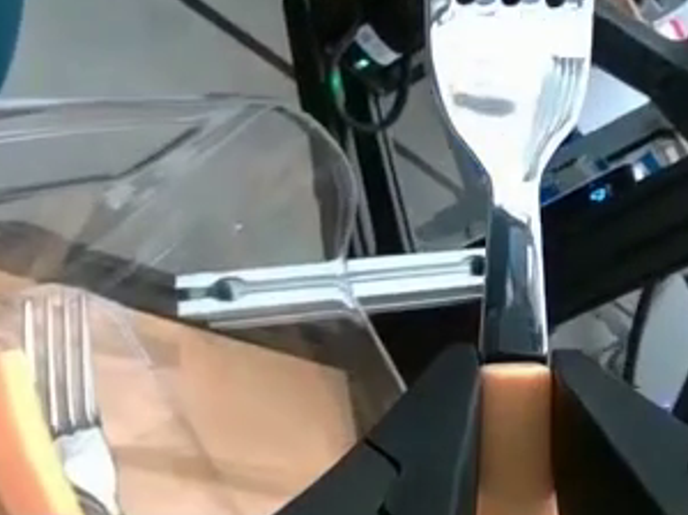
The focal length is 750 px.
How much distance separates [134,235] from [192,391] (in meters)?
0.07

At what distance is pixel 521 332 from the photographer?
0.332ft

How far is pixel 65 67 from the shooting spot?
1523 mm

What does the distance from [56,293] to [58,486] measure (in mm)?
76

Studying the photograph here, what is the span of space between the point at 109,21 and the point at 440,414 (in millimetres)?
1773

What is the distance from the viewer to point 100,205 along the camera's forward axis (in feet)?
0.86

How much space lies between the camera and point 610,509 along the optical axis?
0.07 m

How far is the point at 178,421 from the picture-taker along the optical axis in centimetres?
29.5

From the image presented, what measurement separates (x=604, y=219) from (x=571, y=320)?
47mm

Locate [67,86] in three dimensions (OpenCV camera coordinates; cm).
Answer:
(-52.3, -33.0, 150.7)

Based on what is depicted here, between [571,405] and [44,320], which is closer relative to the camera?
[571,405]

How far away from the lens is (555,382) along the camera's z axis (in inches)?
3.63

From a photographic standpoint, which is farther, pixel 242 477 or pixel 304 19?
pixel 304 19

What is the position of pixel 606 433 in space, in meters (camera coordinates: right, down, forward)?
(0.027, 0.018, 0.074)

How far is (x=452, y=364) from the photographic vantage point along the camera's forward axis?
0.10 m

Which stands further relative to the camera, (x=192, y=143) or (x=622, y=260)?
(x=622, y=260)

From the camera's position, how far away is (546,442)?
0.10 m
